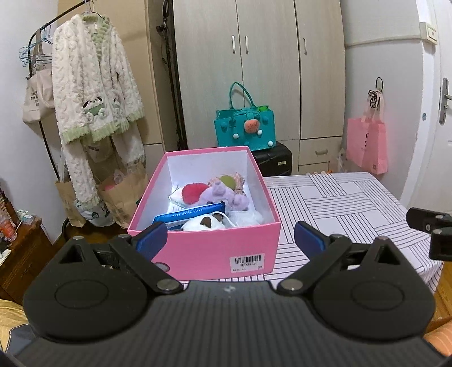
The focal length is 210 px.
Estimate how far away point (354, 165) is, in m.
1.153
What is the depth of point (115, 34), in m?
0.832
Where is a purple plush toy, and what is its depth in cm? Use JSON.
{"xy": [223, 195], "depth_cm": 38.5}
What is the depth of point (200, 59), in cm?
100.4
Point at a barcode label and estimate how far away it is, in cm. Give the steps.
Pixel: (247, 261)
Opposite edges: (229, 265), (264, 261)
Span in the image = √((264 − 229)² + (265 − 261)²) = 35 px
Real span ≈ 5.0 cm
Distance = focal length × real span ÷ span in the image = 210 × 5.0 ÷ 35 = 30.0 cm
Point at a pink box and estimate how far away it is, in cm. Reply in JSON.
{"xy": [215, 248], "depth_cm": 26.3}
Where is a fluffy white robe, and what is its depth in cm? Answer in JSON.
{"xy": [93, 90], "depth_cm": 74.3}
